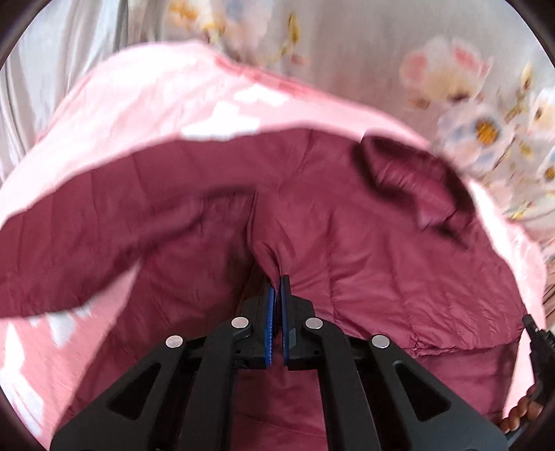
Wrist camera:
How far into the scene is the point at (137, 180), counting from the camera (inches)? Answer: The depth is 6.9 inches.
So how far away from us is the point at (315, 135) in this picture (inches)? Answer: 11.1 inches.
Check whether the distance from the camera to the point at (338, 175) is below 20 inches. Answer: Yep
